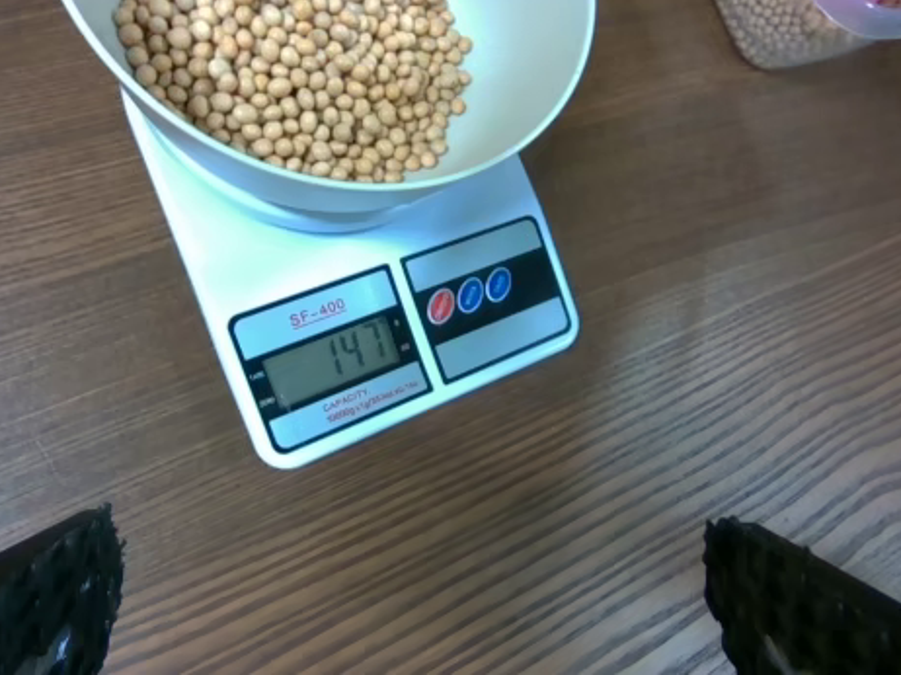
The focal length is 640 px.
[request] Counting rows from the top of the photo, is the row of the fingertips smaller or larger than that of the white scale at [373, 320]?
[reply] The row number is larger for the fingertips.
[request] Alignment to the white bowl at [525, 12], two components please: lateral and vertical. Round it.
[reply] 4 centimetres to the right and 7 centimetres up, roughly.
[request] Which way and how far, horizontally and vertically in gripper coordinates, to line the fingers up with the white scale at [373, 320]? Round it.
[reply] In the gripper's frame, pointing the fingers straight at the white scale at [373, 320] calls for a shift of 2 centimetres to the left and 4 centimetres down.
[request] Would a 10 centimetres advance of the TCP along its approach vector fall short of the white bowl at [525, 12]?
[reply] yes
